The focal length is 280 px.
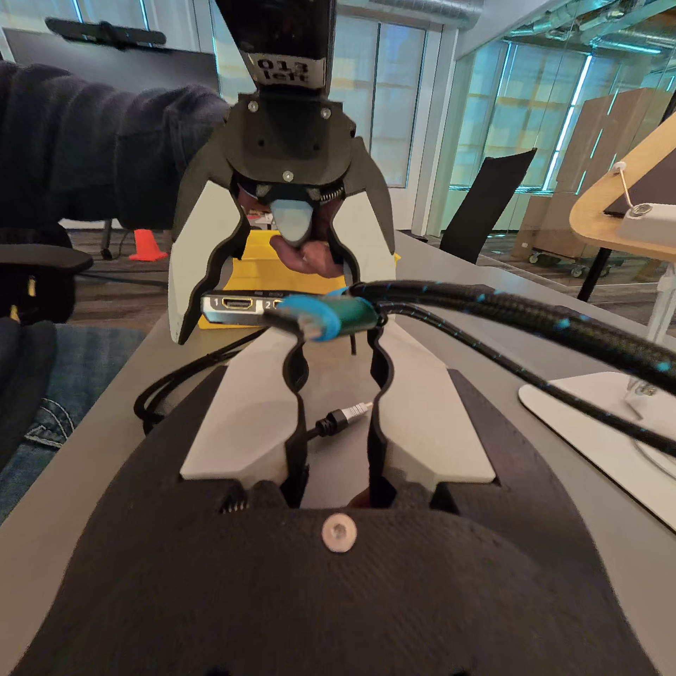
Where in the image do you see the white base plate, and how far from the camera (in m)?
[592, 431], 0.252 m

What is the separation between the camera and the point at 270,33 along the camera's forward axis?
111mm

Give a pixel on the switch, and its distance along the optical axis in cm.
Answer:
[234, 305], 15.0 cm

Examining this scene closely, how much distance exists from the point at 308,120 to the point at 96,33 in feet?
13.052

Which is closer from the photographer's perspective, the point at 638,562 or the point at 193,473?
the point at 193,473

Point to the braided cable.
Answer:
(530,325)

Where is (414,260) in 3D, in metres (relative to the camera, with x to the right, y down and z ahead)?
(0.223, -0.224, 0.823)

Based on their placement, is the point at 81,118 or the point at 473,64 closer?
the point at 81,118

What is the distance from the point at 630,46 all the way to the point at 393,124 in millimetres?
3256

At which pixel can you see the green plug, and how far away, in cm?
(351, 312), 8.8 cm

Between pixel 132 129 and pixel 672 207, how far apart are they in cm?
40.4

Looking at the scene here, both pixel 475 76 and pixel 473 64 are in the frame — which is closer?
pixel 473 64

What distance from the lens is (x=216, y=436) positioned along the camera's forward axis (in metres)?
0.070

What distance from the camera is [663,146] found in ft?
0.799

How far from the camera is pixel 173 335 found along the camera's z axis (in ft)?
0.538

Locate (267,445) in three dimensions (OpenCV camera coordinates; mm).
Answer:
(-17, 26, 68)

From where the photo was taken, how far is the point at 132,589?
0.140 ft

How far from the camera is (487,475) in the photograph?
6.3 centimetres

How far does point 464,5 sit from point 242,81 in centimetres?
286.9

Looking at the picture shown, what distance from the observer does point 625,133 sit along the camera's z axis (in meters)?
2.570

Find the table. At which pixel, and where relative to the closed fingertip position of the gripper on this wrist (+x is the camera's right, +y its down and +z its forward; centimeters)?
(451, 268), offset (29.7, -16.9, 59.3)

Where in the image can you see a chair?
[482, 197]

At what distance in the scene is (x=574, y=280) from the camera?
3062 mm
